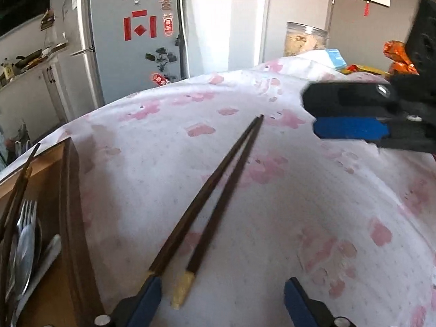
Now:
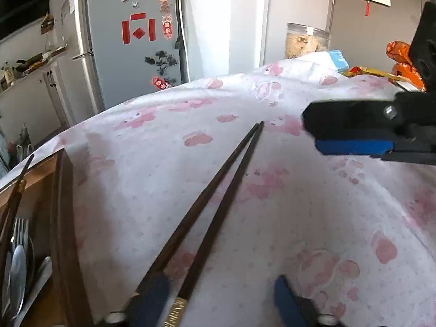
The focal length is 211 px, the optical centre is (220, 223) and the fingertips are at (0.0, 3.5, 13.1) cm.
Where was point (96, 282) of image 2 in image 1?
[104, 260]
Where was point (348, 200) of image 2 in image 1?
[344, 187]
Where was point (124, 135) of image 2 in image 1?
[128, 126]
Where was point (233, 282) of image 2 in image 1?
[237, 259]
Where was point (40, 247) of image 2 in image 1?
[47, 228]
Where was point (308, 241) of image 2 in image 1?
[307, 223]
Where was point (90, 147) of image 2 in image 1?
[95, 137]
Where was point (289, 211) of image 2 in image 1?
[289, 195]
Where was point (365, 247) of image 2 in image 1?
[361, 230]
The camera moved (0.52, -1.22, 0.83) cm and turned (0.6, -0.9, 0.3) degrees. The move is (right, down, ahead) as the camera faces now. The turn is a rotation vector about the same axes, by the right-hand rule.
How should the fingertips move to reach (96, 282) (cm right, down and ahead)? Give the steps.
Same point in image 1: (104, 260)
Lens distortion: too large to triangulate
Depth ≈ 12.0 cm
Right of the camera ≈ -8.3 cm
Down from the camera ≈ 3.9 cm
Offset = (right, down, depth) - fingertips = (-8.3, 3.9, 12.0) - (0.0, 3.5, 13.1) = (-8.3, 0.4, -1.1) cm
Between the fingers? no
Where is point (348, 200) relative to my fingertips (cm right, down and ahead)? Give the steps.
Same point in image 1: (344, 187)
Lens distortion: too large to triangulate
Depth ≈ 16.7 cm
Right of the camera ≈ 11.7 cm
Down from the camera ≈ -2.2 cm
Offset = (right, down, depth) - fingertips = (11.7, -2.2, 16.7) - (0.0, 3.5, 13.1) = (11.7, -5.7, 3.6) cm
Between the fingers? no
